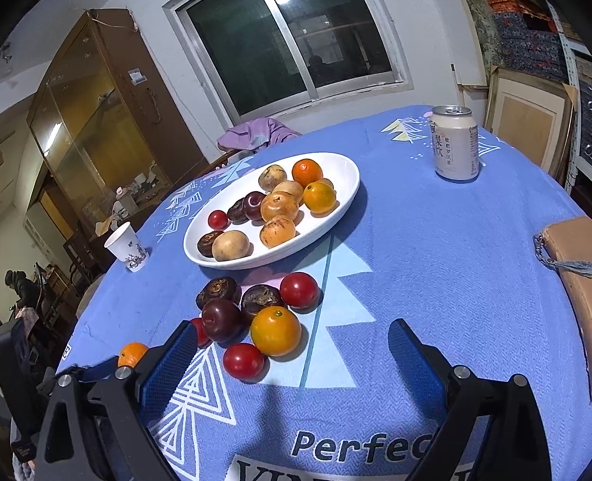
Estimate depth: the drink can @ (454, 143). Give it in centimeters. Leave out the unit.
21.9
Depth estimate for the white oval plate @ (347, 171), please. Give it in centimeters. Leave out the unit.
30.8
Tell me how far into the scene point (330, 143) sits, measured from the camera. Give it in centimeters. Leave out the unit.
48.3
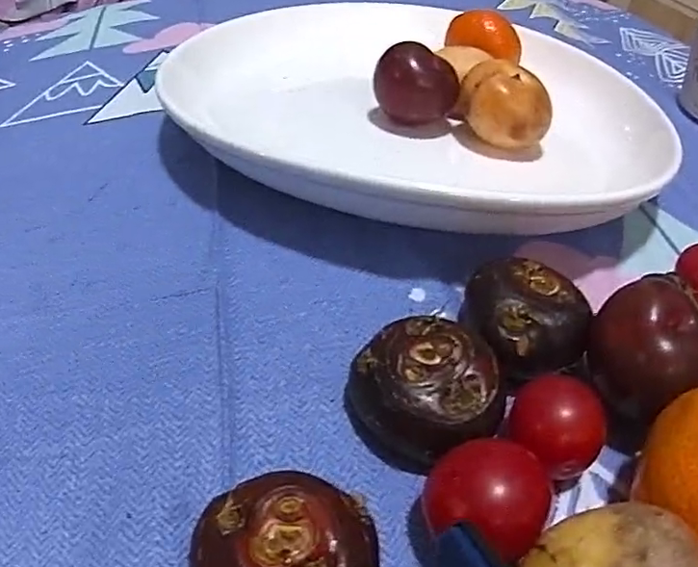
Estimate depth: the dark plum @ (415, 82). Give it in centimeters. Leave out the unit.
25.7
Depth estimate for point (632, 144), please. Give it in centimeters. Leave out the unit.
27.7
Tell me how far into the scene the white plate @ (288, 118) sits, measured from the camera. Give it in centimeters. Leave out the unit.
28.5
